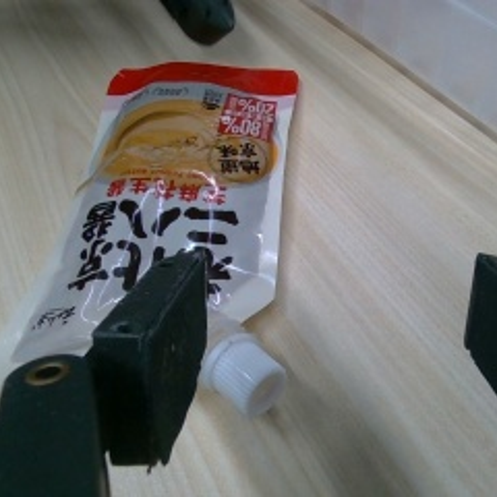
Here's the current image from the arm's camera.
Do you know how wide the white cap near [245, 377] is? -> 1.8 cm
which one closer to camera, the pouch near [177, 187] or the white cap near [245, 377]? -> the white cap
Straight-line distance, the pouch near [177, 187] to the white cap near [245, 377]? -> 8.0 cm
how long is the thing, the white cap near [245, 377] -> 2.5 cm
